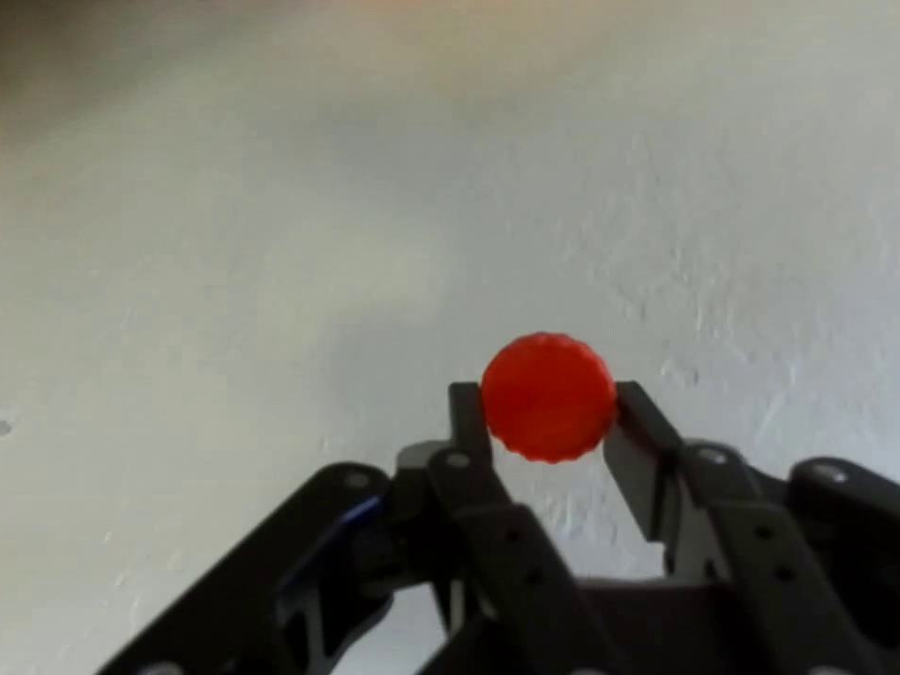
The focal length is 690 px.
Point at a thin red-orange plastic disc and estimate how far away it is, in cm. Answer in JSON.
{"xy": [548, 397], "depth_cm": 15.3}
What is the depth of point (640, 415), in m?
0.147
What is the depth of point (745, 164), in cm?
26.1
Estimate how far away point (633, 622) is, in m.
0.089
